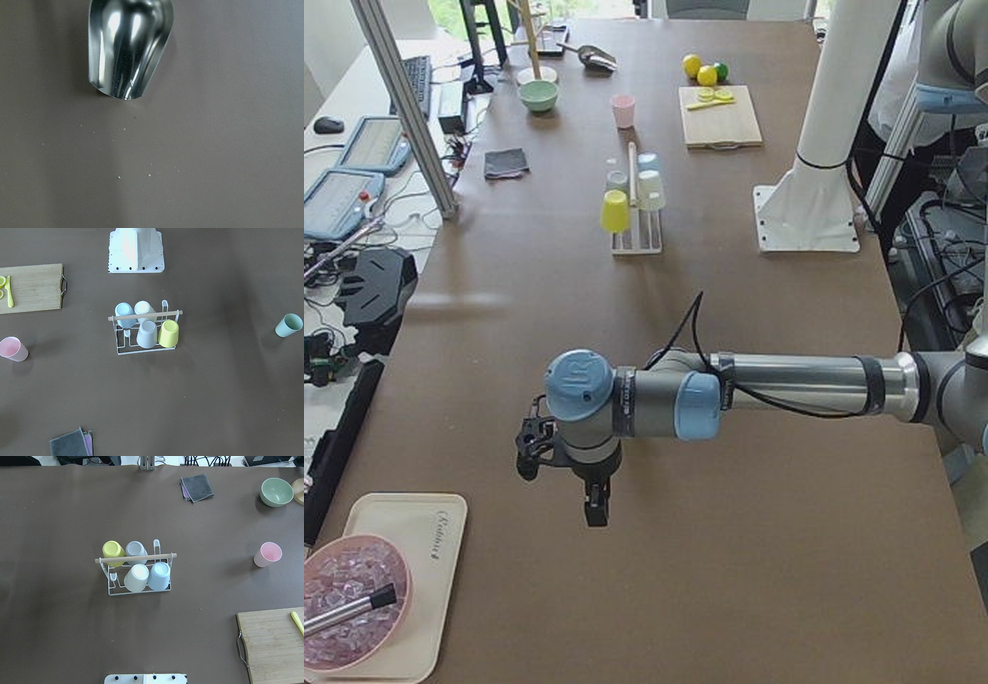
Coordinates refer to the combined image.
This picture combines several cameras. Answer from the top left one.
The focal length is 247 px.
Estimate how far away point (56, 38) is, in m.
0.316
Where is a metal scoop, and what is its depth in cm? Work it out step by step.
Position in the image: (129, 36)
Endpoints: (88, 35), (168, 35)
Size in the image = 168 - 88 = 80 px
Real size ≈ 9.4 cm
Depth = focal length * real size / size in the image = 247 * 9.4 / 80 = 29.0 cm
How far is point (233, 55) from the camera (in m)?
0.322
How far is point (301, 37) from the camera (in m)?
0.323
